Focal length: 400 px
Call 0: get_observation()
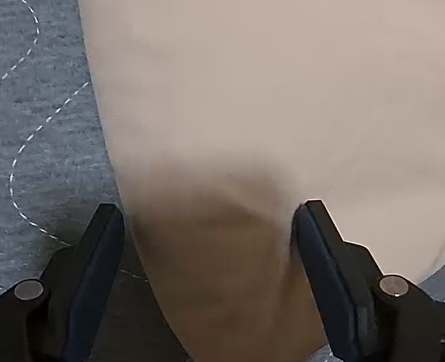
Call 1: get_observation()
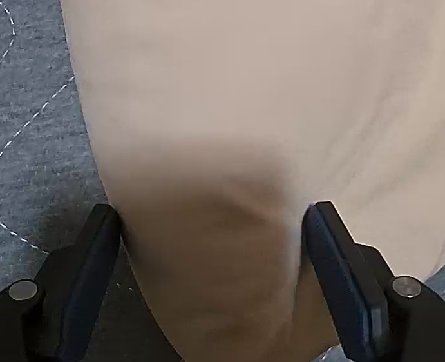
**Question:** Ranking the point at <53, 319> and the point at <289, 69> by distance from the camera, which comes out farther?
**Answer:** the point at <289, 69>

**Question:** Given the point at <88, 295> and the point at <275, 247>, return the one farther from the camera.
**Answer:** the point at <275, 247>

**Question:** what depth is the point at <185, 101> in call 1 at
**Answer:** 13.1 centimeters

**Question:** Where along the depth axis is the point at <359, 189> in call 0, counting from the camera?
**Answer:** 15.9 centimeters

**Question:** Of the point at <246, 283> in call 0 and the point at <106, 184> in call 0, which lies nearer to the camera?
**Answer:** the point at <246, 283> in call 0

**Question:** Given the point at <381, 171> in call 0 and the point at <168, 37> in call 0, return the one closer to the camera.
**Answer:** the point at <168, 37> in call 0

